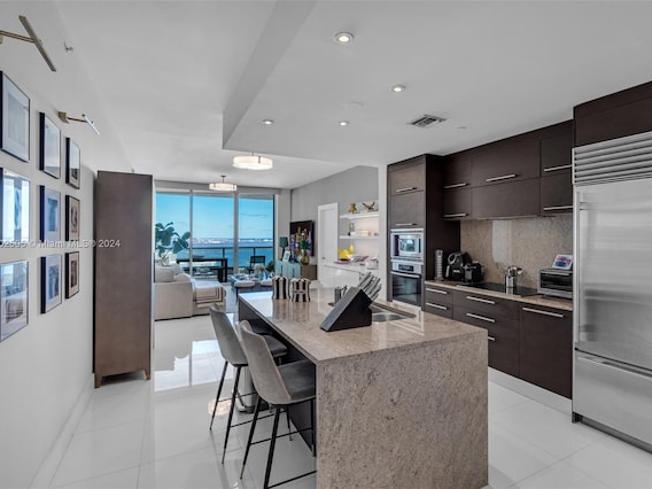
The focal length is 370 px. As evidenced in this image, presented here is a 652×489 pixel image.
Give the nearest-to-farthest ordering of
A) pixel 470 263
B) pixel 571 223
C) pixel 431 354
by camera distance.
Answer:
1. pixel 431 354
2. pixel 571 223
3. pixel 470 263

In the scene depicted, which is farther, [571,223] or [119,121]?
[119,121]

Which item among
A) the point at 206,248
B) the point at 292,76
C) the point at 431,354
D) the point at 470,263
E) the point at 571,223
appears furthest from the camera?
the point at 206,248

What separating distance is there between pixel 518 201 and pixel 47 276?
3664mm

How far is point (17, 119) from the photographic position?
5.39 feet

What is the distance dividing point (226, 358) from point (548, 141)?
10.4 feet

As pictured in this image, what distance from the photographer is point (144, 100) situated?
3603 millimetres

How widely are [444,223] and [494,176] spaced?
88cm

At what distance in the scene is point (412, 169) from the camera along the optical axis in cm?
446

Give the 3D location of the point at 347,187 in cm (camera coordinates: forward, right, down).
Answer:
(743, 44, -115)

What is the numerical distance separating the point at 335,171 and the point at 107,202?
4832 millimetres

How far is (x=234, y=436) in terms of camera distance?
2605mm

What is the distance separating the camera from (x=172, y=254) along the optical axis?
30.2ft

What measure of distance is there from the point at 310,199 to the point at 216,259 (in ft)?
10.4

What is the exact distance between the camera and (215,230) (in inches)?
395

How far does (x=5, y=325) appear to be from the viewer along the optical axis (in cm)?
152

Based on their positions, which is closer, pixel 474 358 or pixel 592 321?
pixel 474 358

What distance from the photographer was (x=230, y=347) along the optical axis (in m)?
2.39

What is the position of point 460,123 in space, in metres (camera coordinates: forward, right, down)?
(3.13, 1.17, -1.05)

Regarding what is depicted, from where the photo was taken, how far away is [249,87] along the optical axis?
2691mm

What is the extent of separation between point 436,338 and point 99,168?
352cm

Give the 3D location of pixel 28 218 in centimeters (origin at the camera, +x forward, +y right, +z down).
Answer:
(179, -140, -12)

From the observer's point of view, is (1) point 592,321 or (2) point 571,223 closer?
(1) point 592,321
